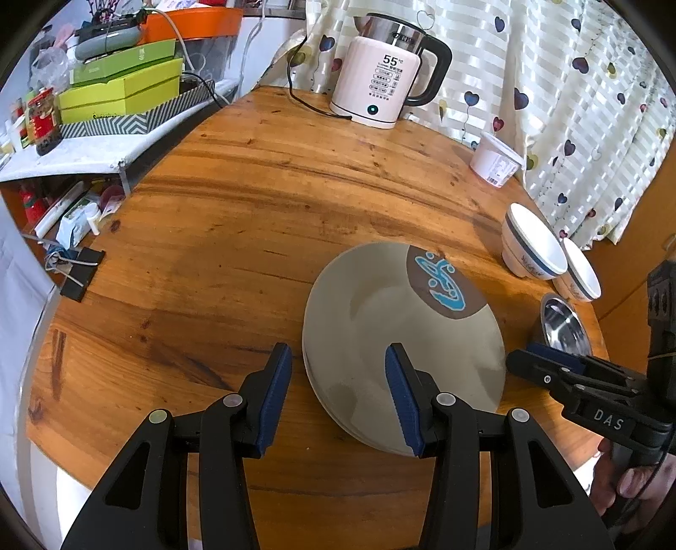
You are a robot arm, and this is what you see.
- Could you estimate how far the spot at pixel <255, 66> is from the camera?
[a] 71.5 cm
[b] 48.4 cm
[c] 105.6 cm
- b
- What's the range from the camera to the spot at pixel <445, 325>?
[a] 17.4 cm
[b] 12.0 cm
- a
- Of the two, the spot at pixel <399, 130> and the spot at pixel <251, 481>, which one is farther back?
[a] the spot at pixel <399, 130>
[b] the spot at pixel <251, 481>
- a
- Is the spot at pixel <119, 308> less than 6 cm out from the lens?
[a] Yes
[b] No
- b
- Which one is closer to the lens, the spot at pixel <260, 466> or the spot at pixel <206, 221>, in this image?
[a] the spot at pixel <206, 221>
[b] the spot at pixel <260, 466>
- b
